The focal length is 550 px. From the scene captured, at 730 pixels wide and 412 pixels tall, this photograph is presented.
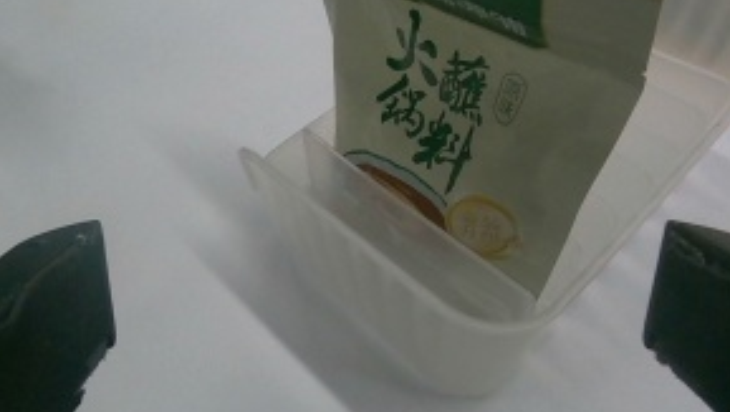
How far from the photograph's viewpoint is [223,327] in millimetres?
260

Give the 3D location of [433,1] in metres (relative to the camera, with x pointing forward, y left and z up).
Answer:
(0.173, -0.021, 0.064)

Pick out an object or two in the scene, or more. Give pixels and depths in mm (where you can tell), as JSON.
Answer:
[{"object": "clear plastic bin", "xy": [390, 284]}, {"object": "cream snack pouch", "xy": [483, 107], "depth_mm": 184}]

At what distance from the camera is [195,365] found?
0.817 ft

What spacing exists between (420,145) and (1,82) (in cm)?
33.3

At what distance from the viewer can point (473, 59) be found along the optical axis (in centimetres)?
17.9

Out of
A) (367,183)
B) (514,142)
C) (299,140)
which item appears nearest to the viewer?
(514,142)

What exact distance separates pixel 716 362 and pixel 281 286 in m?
0.215

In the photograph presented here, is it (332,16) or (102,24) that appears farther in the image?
(102,24)

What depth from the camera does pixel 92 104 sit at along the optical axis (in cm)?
35.8

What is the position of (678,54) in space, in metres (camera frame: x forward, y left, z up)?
(0.298, -0.164, 0.080)

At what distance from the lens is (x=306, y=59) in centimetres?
37.9

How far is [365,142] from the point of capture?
22.8 cm

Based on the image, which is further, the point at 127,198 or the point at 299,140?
the point at 127,198

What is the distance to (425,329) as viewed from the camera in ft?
0.622

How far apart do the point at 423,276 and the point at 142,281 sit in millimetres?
144

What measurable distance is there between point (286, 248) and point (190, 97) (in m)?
0.140

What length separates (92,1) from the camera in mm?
433
